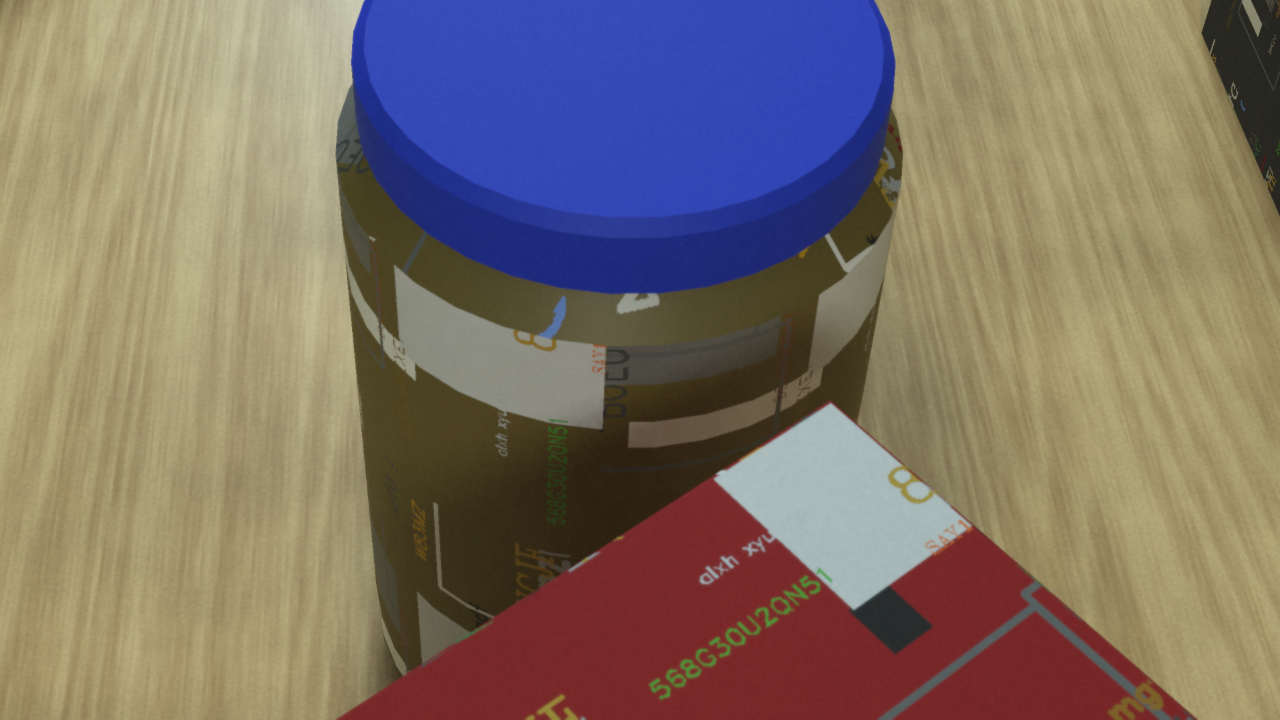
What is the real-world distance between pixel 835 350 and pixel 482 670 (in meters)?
0.124

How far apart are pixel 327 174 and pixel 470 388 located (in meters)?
0.201

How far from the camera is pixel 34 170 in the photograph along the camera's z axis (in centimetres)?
49.3

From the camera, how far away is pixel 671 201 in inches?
11.18

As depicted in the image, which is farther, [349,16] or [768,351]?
[349,16]

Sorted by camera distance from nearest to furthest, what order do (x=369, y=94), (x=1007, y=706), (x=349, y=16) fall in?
(x=1007, y=706), (x=369, y=94), (x=349, y=16)

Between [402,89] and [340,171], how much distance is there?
2.3 centimetres

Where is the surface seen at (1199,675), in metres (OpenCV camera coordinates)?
(0.111, 0.063, 0.410)

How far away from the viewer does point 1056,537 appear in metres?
0.432

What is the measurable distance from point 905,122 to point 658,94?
22.9cm

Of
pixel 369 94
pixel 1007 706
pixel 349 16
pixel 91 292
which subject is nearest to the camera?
pixel 1007 706

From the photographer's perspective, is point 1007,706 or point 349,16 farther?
point 349,16

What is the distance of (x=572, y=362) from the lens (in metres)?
0.296

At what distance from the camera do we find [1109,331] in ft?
1.549

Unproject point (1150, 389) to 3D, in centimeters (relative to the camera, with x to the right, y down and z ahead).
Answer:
(11.4, 0.7, 46.1)

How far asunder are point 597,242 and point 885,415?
0.182m

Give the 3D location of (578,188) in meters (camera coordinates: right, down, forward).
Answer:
(-0.008, -0.024, 0.285)

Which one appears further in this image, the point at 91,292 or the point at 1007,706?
the point at 91,292

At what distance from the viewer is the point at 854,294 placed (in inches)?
12.26

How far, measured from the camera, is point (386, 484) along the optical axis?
0.350 meters

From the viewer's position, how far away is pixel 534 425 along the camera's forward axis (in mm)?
308

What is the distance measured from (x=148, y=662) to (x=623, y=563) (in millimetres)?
213

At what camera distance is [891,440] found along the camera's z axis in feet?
1.469
